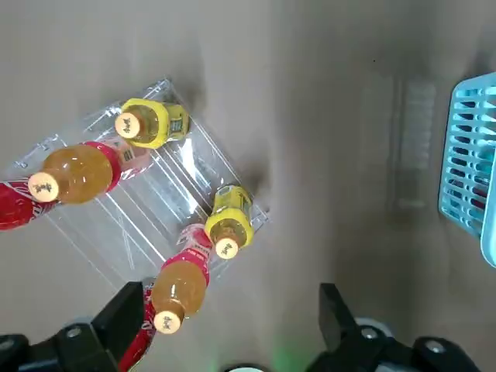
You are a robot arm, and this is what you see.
[INFO] remaining stroke from the jaw tips to the yellow bottle at (149, 123): 21.7 cm
[INFO] hand lateral shift for the yellow bottle at (149, 123): left by 11.6 cm
[INFO] wrist image vertical delta from the gripper's centerline to the yellow bottle at (149, 123): up by 10.4 cm
